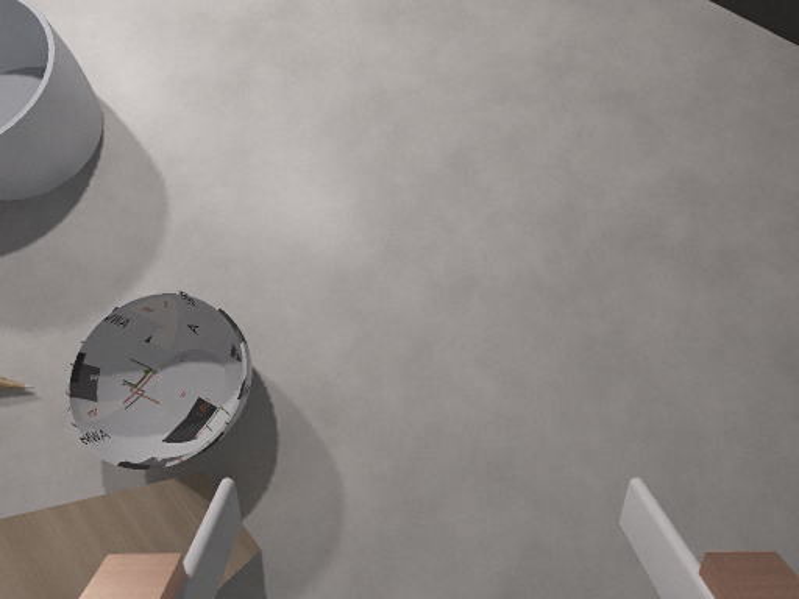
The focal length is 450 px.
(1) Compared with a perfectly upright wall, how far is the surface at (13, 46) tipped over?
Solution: 11 deg.
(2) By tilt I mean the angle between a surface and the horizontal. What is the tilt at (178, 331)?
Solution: 43 deg.
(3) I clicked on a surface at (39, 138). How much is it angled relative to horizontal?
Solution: 86 deg.
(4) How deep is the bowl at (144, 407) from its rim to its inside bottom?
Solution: 5.3 centimetres.
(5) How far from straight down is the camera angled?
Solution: 16 deg.
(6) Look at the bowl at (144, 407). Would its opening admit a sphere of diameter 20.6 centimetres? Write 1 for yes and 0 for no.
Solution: 0
